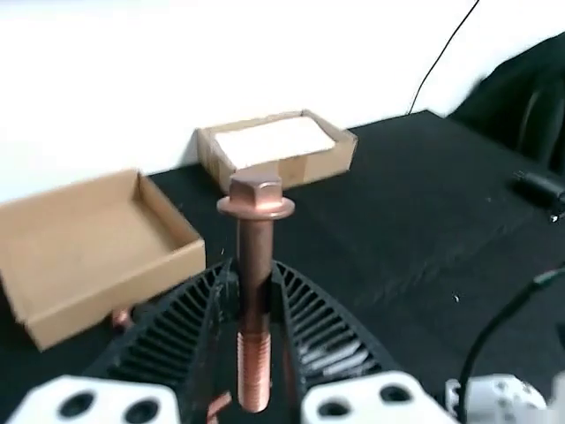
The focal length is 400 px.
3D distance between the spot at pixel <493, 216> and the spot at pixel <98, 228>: 45.6 cm.
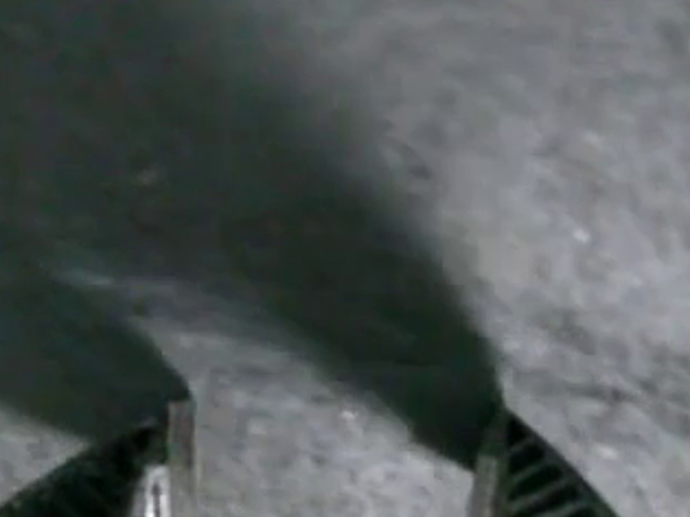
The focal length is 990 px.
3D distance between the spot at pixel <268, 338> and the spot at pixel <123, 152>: 2.6 cm.
